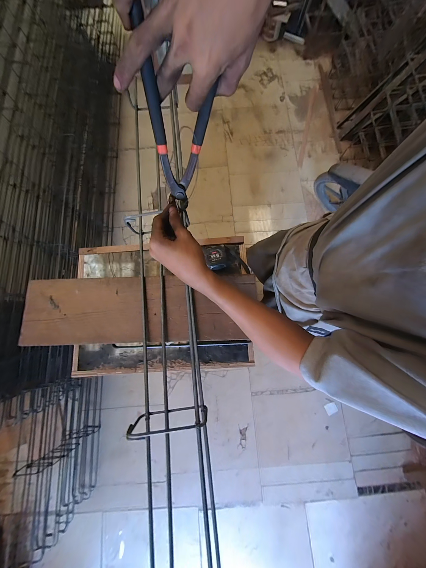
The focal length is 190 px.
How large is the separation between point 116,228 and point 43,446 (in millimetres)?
1622

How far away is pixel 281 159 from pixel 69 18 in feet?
6.554

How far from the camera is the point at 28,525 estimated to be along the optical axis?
1.228 meters

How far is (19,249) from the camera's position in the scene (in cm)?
99.8

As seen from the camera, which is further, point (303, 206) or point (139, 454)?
point (303, 206)

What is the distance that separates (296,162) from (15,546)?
3474 millimetres

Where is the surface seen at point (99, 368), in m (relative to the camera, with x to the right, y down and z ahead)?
(-0.304, 0.228, 0.509)

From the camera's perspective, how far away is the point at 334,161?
1.719 metres

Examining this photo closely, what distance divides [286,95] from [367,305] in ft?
8.379

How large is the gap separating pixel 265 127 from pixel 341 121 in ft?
2.379

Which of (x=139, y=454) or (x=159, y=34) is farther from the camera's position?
(x=139, y=454)

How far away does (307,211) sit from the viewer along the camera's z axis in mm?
1715

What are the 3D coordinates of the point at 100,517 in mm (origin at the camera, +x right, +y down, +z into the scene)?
(-727, 1506, 1220)

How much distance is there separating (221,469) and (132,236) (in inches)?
71.64

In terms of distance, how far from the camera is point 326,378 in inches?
9.17

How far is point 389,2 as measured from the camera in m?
1.425

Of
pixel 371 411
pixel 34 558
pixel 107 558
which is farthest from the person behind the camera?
pixel 107 558

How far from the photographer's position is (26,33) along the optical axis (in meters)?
1.152

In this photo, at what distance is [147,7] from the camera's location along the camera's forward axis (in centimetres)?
15.5

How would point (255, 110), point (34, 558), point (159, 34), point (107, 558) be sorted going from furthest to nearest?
point (255, 110) > point (107, 558) > point (34, 558) > point (159, 34)

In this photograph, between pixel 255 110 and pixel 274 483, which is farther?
pixel 255 110

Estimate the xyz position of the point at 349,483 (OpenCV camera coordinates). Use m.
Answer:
(0.903, 1.317, 1.252)

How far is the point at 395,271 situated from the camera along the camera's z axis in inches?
8.28
